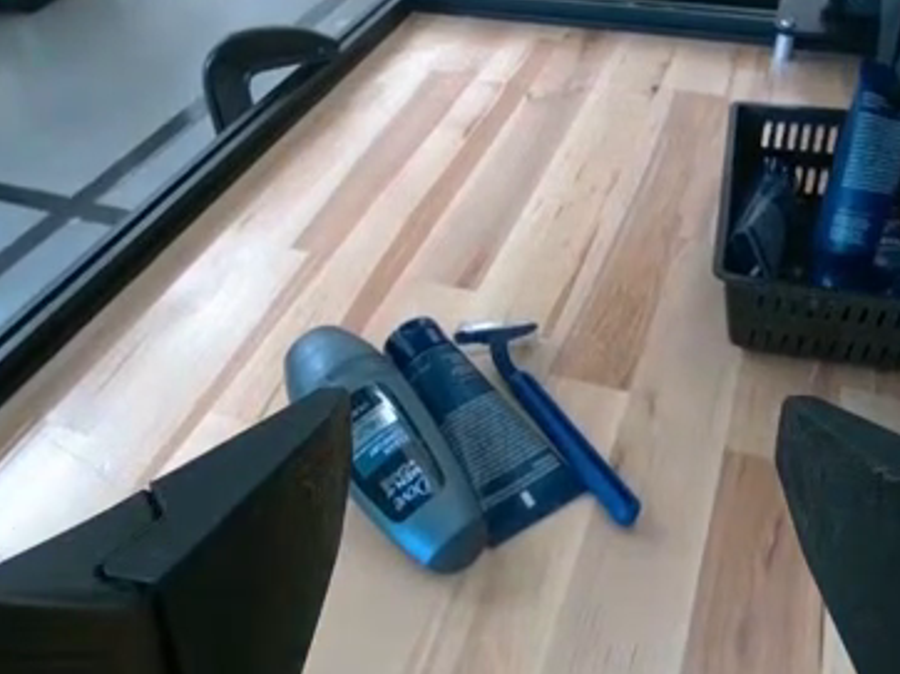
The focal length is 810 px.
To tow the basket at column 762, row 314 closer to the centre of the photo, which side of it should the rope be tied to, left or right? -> left
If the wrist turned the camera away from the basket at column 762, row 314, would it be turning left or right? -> left
